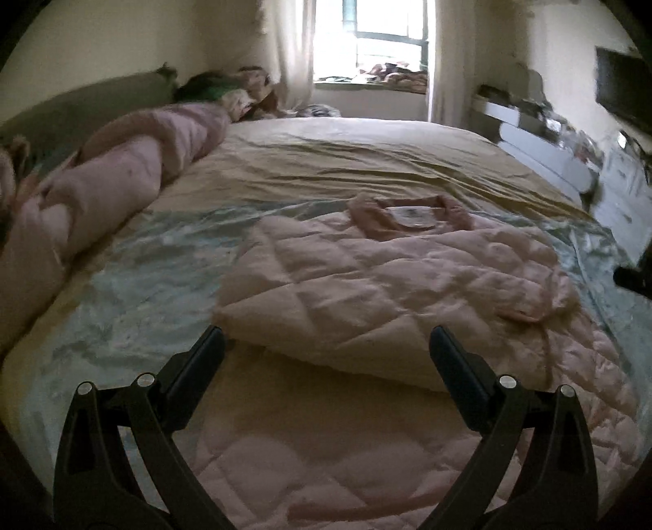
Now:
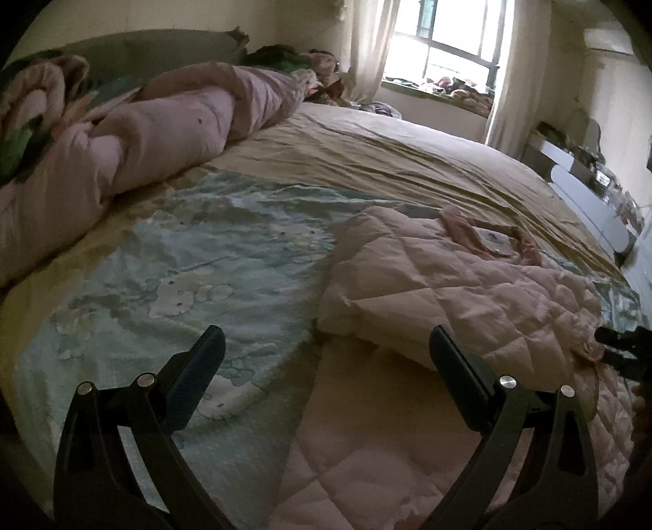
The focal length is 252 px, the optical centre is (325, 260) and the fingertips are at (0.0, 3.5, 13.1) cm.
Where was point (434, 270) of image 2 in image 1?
[301, 265]
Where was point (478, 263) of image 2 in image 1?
[366, 246]
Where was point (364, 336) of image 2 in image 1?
[239, 337]
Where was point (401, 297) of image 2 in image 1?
[258, 298]
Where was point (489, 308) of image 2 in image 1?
[358, 290]
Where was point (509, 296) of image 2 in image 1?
[395, 272]
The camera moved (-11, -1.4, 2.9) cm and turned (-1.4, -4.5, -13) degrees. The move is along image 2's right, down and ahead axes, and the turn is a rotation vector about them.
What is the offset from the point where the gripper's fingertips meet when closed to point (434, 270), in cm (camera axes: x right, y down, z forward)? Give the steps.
Match in image 1: (301, 265)
Lens distortion: too large to triangulate
Depth by eye ≈ 22.5 cm
Right of the camera ≈ 10.5 cm
Down from the camera ≈ 1.0 cm
Offset = (right, down, depth) − fingertips = (10.5, 1.0, 22.5) − (0.0, 3.5, 13.1) = (10.5, -2.5, 9.4) cm
Is that point where the fingertips would close? no
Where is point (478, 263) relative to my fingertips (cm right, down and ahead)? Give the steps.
Match in image 1: (366, 246)
Lens distortion: too large to triangulate
Depth by eye ≈ 25.4 cm
Right of the camera ≈ 17.8 cm
Down from the camera ≈ 0.4 cm
Offset = (right, down, depth) − fingertips = (17.8, 0.4, 25.4) − (0.0, 3.5, 13.1) = (17.8, -3.1, 12.3) cm
Is that point where the fingertips would close? no
